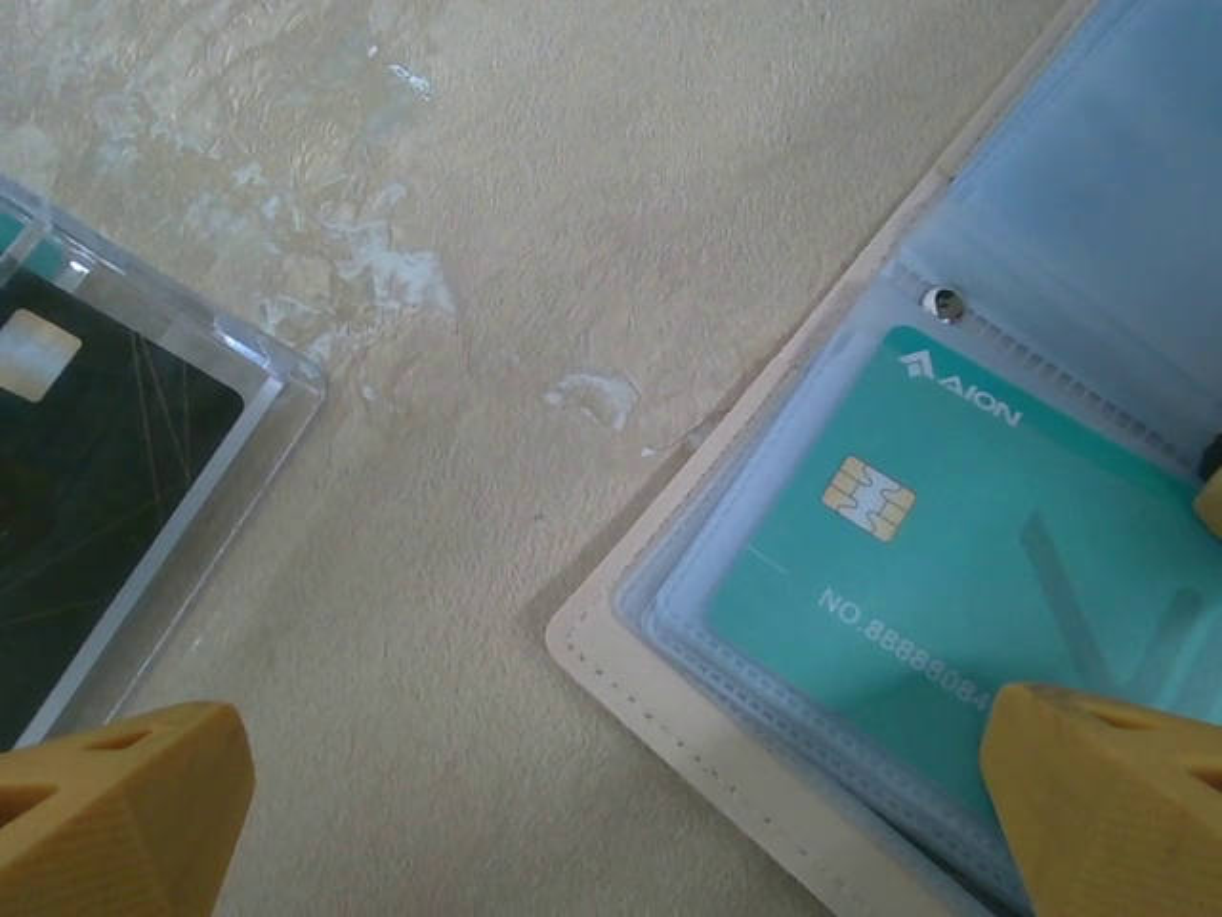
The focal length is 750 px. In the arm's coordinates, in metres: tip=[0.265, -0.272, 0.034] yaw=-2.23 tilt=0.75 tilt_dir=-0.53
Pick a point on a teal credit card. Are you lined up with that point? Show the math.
Teal credit card: pixel (961, 543)
Where the gripper would land if lowered vertically: (624, 717)
Offset right in the image ~ 0.048 m
Offset up in the image ~ 0.023 m
Image right, in the arm's axes = (cos(yaw), sin(yaw)) = (cos(-2.23), sin(-2.23)) = (-0.612, -0.790)
Image up, in the arm's axes = (-sin(yaw), cos(yaw)) = (0.790, -0.612)
Move = offset right * image right + offset up * image up = 0.048 * (-0.612, -0.790) + 0.023 * (0.790, -0.612) = (-0.011, -0.052) m
Target = tip + move = (0.265, -0.272) + (-0.011, -0.052) = (0.254, -0.324) m
Distance to move = sqrt((-0.011)**2 + (-0.052)**2) = 0.053 m
Lined up (within 0.02 m)? 0.053 >= 0.02, so no
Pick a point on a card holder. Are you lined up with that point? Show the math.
Card holder: pixel (1072, 230)
Where the gripper would land if lowered vertically: (624, 717)
Offset right in the image ~ 0.072 m
Offset up in the image ~ 0.074 m
Image right, in the arm's axes = (cos(yaw), sin(yaw)) = (cos(-2.23), sin(-2.23)) = (-0.612, -0.790)
Image up, in the arm's axes = (-sin(yaw), cos(yaw)) = (0.790, -0.612)
Move = offset right * image right + offset up * image up = 0.072 * (-0.612, -0.790) + 0.074 * (0.790, -0.612) = (0.014, -0.102) m
Target = tip + move = (0.265, -0.272) + (0.014, -0.102) = (0.279, -0.374) m
Distance to move = sqrt(0.014**2 + (-0.102)**2) = 0.103 m
Lined up (within 0.02 m)? 0.103 >= 0.02, so no
